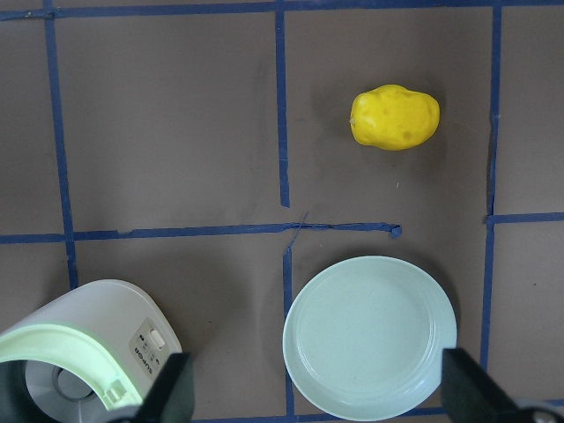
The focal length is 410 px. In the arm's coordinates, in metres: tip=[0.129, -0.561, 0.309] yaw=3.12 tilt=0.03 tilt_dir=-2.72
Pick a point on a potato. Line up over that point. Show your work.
Potato: pixel (396, 117)
Spot straight below the gripper: (289, 240)
Offset right in the image: about 0.104 m
Offset up in the image: about 0.129 m
Image right, in the arm's axes = (cos(yaw), sin(yaw)) = (cos(3.12), sin(3.12)) = (-1.000, 0.022)
Image up, in the arm's axes = (-sin(yaw), cos(yaw)) = (-0.022, -1.000)
Move = offset right * image right + offset up * image up = 0.104 * (-1.000, 0.022) + 0.129 * (-0.022, -1.000) = (-0.107, -0.127) m
New position = tip + move = (0.129, -0.561) + (-0.107, -0.127) = (0.022, -0.688) m
Distance to move = sqrt((-0.107)^2 + (-0.127)^2) = 0.166 m
Lined up to begin with (within 0.02 m)? 0.166 >= 0.02, so no
